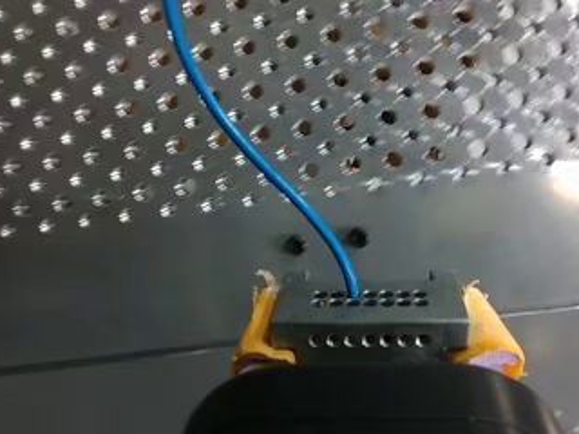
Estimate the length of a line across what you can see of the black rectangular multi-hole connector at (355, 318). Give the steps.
Physical size ≈ 4.1 cm
Opposite edges: (272, 318), (467, 318)
Size in the image = 467 - 272 = 195 px
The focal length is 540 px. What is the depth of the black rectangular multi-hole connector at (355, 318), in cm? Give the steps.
Distance from the camera = focal length · physical size / size in the image = 540 · 4.1 / 195 = 11.4 cm
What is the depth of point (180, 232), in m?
0.263
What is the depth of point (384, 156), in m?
0.256
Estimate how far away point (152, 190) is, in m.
0.260
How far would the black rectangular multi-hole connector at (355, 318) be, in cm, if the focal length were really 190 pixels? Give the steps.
Distance from the camera = focal length · physical size / size in the image = 190 · 4.1 / 195 = 4.0 cm
